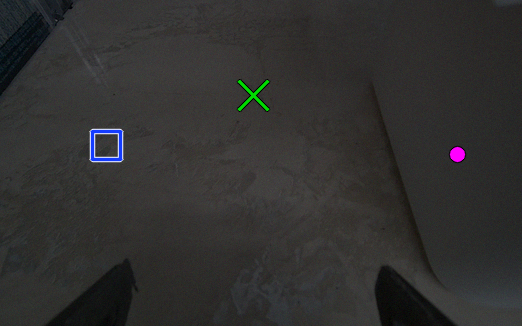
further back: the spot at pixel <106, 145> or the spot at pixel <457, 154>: the spot at pixel <106, 145>
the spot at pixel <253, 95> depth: 24 centimetres
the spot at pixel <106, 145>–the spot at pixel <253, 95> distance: 13 centimetres
